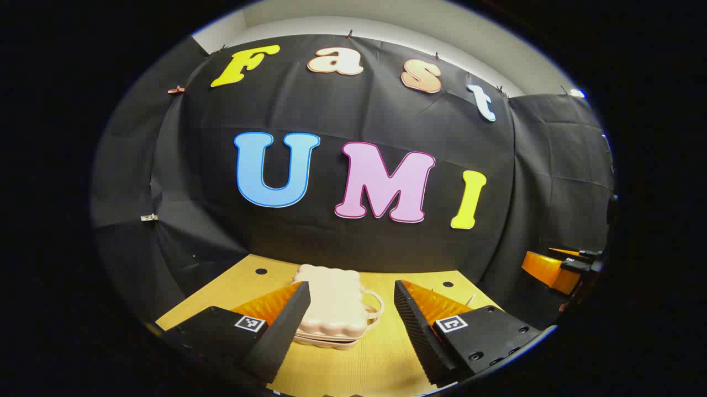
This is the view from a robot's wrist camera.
| camera proximity the small pink suitcase at pixel (332, 303) vs the surface at (232, 278) | the small pink suitcase at pixel (332, 303) |
| depth gap the surface at (202, 233) vs the surface at (224, 282) | 10.5 cm |
| depth of the surface at (349, 155) | 60.2 cm |
| camera range to the surface at (457, 195) | 67.2 cm |
| the surface at (347, 293) range from camera | 41.7 cm |
| the surface at (419, 79) depth value | 57.4 cm |
| 3D distance between the small pink suitcase at pixel (332, 303) and the surface at (202, 233) | 70.5 cm |
| line length the surface at (232, 278) to the surface at (419, 79) | 126.6 cm |
